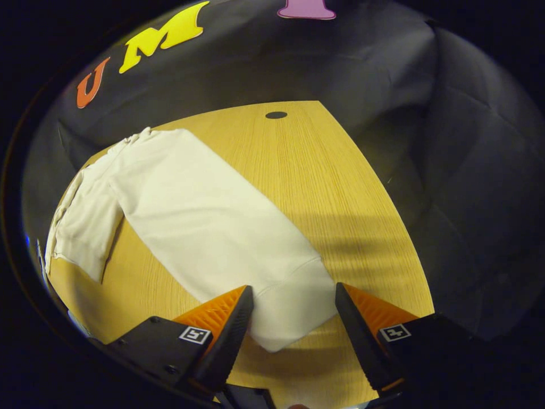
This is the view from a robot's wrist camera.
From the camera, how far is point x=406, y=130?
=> 16.5in
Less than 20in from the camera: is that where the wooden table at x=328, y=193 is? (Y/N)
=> Y
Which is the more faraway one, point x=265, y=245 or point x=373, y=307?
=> point x=265, y=245
